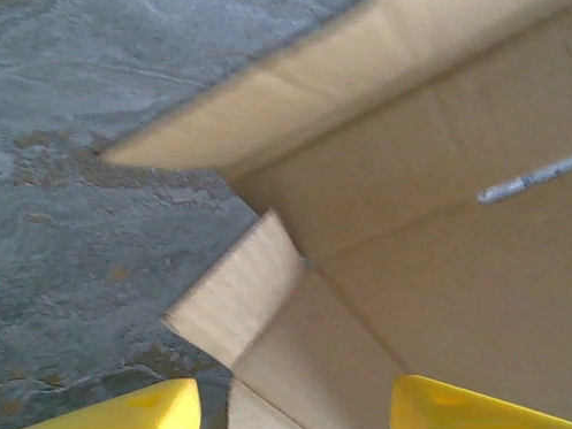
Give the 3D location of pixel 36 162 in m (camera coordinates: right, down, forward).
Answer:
(-0.104, -0.022, 0.188)

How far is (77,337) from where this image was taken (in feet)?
0.567

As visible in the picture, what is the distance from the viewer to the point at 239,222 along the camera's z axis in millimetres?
244

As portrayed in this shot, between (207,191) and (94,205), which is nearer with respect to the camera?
(94,205)

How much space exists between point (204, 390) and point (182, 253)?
0.064m

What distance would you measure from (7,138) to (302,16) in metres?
0.249

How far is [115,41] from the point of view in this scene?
0.237 meters

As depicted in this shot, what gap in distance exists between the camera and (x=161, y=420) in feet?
0.232

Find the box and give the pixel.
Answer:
[465,255]

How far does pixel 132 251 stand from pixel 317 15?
10.48 inches

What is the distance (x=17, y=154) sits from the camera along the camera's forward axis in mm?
185

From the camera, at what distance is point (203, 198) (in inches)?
9.25

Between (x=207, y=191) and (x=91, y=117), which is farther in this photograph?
(x=207, y=191)

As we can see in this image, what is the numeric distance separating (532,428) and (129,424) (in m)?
0.062

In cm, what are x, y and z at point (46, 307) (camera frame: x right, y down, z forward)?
(-9.1, 3.6, 17.0)

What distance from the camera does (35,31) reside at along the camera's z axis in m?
0.210

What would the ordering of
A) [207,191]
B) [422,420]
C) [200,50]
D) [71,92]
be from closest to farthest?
[422,420] → [71,92] → [207,191] → [200,50]

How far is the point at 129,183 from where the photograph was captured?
8.33 inches
